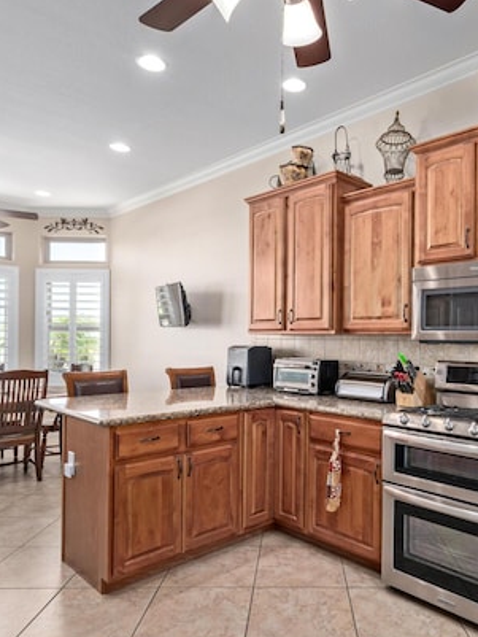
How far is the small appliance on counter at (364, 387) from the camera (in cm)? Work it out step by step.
Endpoints: (336, 382), (394, 389)
Actual span: about 38.2 cm
Apparent span = sqrt((394 - 336)^2 + (389 - 382)^2) = 58 px
Focal length: about 470 px
Depth = focal length * actual span / apparent span = 470 * 38.2 / 58 = 309.6 cm
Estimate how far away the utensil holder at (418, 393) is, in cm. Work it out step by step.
Endpoints: (395, 391), (434, 391)
Actual span: about 23.3 cm
Apparent span = 434 - 395 = 39 px
Depth = focal length * actual span / apparent span = 470 * 23.3 / 39 = 280.8 cm
